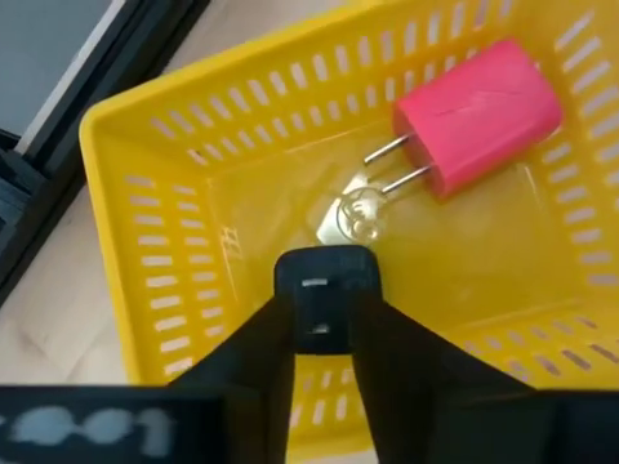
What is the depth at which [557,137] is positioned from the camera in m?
0.139

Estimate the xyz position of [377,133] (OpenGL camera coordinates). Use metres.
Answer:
(0.026, 0.039, -0.167)

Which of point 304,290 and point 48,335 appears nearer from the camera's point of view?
point 304,290

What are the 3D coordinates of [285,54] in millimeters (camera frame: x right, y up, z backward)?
(-7, 53, -125)

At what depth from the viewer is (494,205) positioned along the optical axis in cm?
15.7

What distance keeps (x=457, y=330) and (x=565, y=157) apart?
0.225ft

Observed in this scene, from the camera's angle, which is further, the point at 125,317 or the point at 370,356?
the point at 125,317

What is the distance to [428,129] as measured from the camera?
0.127 m

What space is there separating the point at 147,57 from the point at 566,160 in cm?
16.6

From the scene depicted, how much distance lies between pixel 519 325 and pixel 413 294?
3.7 centimetres

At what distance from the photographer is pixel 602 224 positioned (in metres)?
0.133

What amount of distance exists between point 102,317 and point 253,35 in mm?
142

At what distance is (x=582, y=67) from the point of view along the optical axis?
11.9cm

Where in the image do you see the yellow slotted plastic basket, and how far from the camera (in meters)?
(130,168), 0.134 meters

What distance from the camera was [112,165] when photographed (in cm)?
12.6

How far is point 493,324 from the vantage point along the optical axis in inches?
6.00

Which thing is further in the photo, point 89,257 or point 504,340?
point 89,257

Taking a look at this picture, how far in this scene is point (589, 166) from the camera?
12.9cm

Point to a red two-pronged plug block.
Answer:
[476, 115]
